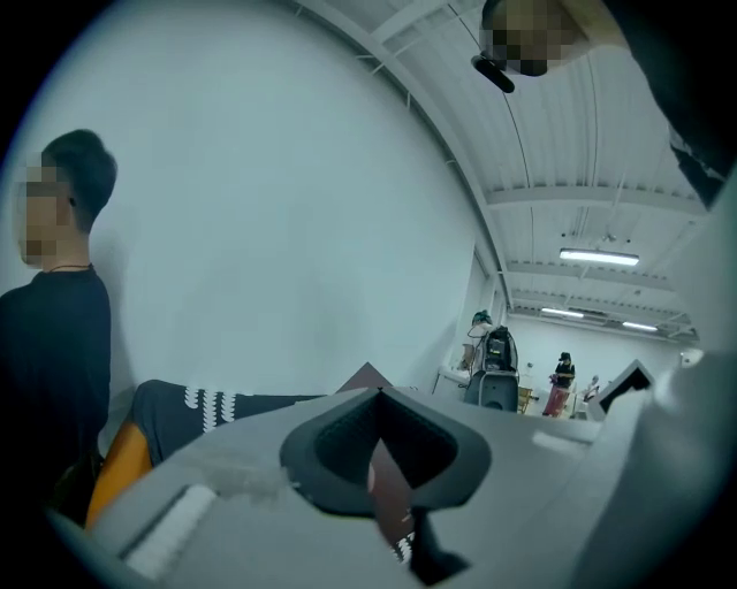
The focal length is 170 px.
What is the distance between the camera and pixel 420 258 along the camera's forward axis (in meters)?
1.141

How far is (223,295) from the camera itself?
46.4 centimetres

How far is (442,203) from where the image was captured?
4.234 feet

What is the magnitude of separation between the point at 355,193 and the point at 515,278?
159.82 inches

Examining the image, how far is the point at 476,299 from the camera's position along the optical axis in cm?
263.5

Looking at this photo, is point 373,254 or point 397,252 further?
point 397,252

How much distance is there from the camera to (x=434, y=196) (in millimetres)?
1201

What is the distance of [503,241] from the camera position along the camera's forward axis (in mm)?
2314

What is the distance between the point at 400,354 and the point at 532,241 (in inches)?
103.73

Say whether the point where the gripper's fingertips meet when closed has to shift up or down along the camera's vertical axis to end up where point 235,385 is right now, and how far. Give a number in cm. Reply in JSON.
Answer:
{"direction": "down", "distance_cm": 25.6}

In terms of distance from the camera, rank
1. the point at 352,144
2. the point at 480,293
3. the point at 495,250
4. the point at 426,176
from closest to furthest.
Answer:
1. the point at 352,144
2. the point at 426,176
3. the point at 495,250
4. the point at 480,293

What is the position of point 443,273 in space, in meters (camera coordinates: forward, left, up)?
(1.372, -0.549, 0.222)

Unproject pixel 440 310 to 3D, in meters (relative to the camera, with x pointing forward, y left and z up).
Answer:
(1.396, -0.525, -0.081)

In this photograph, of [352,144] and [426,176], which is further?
[426,176]

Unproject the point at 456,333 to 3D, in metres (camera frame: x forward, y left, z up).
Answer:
(1.696, -0.819, -0.337)

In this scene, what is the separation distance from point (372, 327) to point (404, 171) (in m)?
0.977

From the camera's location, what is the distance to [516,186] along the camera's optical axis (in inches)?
53.62

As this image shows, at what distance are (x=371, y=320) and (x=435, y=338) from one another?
749 millimetres

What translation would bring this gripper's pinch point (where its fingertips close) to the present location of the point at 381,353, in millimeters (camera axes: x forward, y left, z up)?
(866, -21, -253)

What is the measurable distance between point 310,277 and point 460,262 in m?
1.441

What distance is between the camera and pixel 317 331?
706mm

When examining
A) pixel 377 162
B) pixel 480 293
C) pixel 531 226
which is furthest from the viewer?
pixel 480 293

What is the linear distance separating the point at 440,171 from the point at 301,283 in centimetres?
144.8

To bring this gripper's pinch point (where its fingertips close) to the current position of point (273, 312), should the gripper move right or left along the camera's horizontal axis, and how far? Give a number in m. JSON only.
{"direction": "left", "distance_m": 0.381}

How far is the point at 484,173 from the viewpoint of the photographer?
1393mm

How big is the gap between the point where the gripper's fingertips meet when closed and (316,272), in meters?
0.641

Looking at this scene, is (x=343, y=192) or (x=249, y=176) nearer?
(x=249, y=176)
